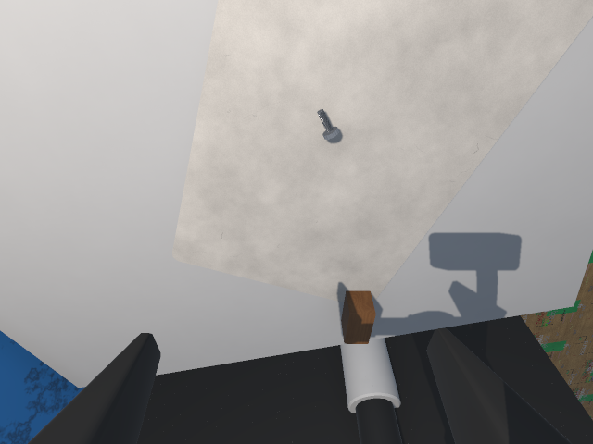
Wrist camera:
Operator: Does the camera see the block at <358, 317> from a shorter distance than the bolt at <327, 126>? Write 1 for yes and 0 for no.
Robot: 0
Operator: Estimate the distance from the camera to point <180, 91>.
Robot: 10.4 inches
Operator: depth from camera for point <325, 170>
Robot: 12.0 inches
Operator: distance from camera to point <266, 342>?
Robot: 18.6 inches
Operator: closest to cam between point <134, 17> and point <235, 388>?
Robot: Point <134, 17>
Operator: For point <258, 20> and point <330, 149>, which is farther from the camera?
Robot: Point <330, 149>
Operator: Compute the norm of the vector from the block at <358, 317> to the bolt at <327, 126>.
Robot: 9.0 inches
